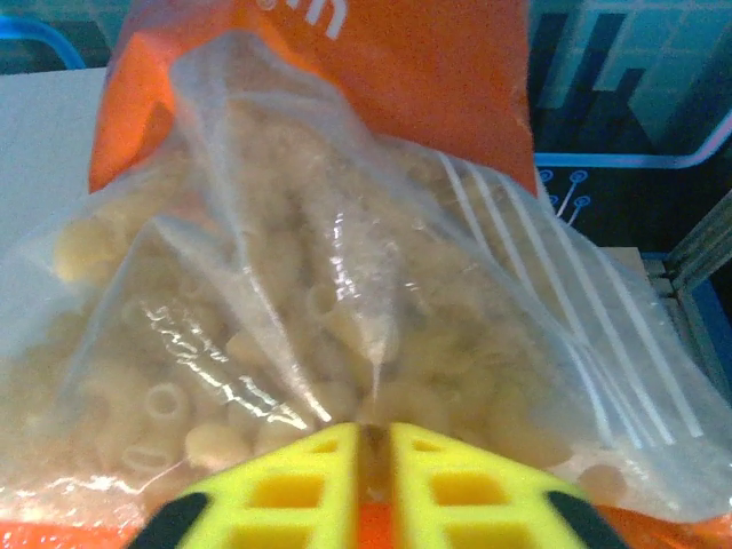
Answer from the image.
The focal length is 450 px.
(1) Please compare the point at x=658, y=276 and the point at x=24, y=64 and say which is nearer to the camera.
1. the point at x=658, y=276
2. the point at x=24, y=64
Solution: 2
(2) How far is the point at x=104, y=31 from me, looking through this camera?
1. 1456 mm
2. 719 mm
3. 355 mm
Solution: 3
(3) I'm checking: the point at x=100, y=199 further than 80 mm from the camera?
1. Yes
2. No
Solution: 1
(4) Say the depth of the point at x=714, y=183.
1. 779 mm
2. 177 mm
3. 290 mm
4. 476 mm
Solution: 4
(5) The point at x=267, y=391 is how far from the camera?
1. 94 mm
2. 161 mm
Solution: 1
